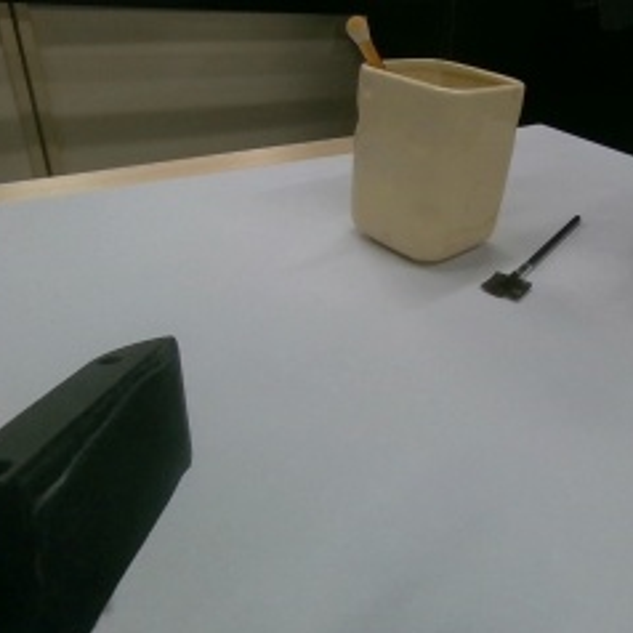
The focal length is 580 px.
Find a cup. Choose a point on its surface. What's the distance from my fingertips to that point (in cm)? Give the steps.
Where the fingertips would meet: at (451, 358), depth ≈ 11.4 cm
Cup: at (432, 158), depth ≈ 33.2 cm
Ahead = object depth - fingertip depth = 33.2 - 11.4 = 21.8 cm
Right of the fingertips ≈ 0.7 cm
Down from the fingertips ≈ -10.1 cm
Straight-line distance = √(ahead² + right² + down²) = √(21.8² + 0.7² + (-10.1)²) = 24.0 cm
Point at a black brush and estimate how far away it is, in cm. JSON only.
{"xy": [530, 261], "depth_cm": 39.3}
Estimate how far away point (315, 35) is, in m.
1.723
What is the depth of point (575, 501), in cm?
22.4
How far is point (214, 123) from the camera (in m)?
1.628
